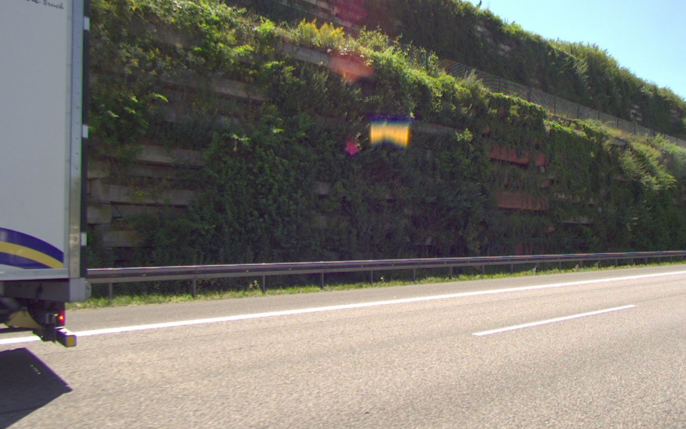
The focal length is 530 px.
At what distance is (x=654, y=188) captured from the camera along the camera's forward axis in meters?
37.0

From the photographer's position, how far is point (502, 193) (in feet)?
88.7

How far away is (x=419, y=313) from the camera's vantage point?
393 inches

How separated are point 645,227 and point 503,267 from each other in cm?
1881

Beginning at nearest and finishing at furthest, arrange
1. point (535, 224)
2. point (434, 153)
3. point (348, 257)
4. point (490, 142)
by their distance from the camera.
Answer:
1. point (348, 257)
2. point (434, 153)
3. point (490, 142)
4. point (535, 224)

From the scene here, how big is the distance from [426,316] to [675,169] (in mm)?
41656

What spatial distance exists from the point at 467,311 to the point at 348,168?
10.7 m

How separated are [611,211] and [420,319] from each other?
29500 mm

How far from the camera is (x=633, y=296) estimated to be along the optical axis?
1301 centimetres

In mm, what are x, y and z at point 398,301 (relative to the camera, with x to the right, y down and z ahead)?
(1267, 1890, 11919)

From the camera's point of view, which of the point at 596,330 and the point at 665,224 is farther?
the point at 665,224

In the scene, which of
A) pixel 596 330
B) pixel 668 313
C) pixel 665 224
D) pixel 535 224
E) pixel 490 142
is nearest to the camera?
pixel 596 330

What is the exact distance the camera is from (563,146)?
3184 centimetres

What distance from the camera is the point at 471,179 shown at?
81.8 feet

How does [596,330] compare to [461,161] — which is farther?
[461,161]

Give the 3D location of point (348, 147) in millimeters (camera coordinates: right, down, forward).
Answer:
(239, -2450, 20307)

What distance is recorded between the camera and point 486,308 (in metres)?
10.7

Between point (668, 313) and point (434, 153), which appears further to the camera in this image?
point (434, 153)

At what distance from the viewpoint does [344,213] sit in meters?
20.1

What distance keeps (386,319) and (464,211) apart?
15.8 m

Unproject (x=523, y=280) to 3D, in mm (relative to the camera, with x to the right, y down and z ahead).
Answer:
(6060, 2126, 17600)

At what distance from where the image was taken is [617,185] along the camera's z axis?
3546 centimetres

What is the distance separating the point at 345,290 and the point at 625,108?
155 feet
